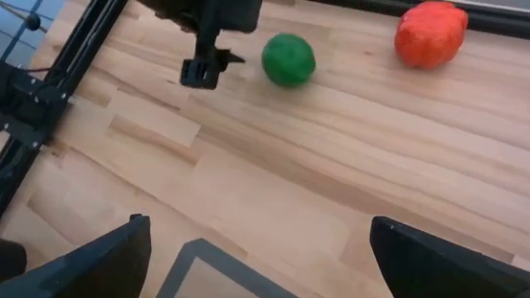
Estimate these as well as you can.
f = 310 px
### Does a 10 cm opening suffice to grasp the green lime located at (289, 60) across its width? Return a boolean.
true

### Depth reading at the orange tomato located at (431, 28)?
35.6 cm

